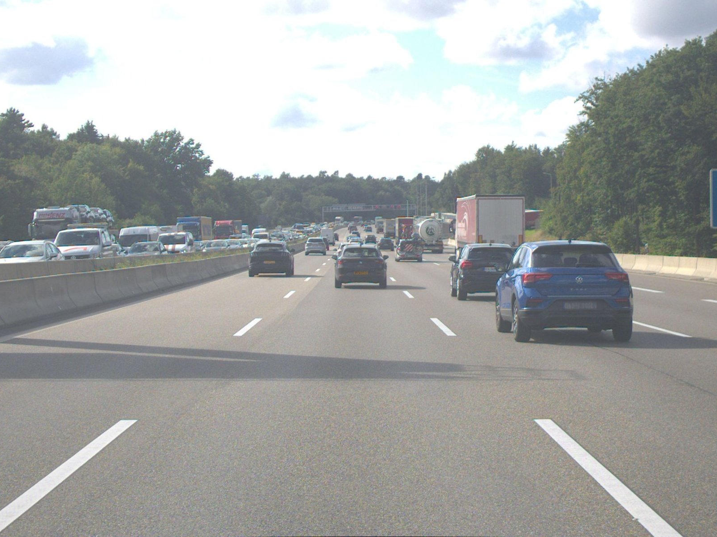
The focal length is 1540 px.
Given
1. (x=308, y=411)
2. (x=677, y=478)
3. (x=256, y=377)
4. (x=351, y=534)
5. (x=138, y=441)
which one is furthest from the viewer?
(x=256, y=377)

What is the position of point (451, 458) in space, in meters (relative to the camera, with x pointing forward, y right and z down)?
(10.92, 0.66, 1.34)

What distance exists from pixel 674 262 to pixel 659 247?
3676 mm

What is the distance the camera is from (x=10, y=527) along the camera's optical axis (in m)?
8.28

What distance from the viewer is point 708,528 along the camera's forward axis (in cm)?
816

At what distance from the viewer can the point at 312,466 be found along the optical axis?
10.5 metres

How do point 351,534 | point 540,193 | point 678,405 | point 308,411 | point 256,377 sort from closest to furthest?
point 351,534
point 308,411
point 678,405
point 256,377
point 540,193

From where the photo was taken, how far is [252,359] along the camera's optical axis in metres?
19.8

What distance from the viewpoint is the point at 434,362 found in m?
19.4

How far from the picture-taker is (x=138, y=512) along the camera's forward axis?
341 inches

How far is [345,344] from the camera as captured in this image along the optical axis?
2296 centimetres

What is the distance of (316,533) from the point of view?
809 cm

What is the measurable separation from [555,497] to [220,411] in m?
5.36

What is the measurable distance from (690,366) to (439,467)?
9024mm

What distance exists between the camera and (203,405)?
568 inches

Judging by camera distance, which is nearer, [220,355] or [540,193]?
[220,355]

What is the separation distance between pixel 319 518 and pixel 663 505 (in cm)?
204

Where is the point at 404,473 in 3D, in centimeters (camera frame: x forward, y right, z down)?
(1024, 31, 136)

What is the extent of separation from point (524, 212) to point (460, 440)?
67.1 metres

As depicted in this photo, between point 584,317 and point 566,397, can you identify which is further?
point 584,317

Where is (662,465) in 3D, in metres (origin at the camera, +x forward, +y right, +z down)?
(10.52, 2.09, 1.34)

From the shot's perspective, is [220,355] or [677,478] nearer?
[677,478]

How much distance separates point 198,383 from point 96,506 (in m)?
7.83
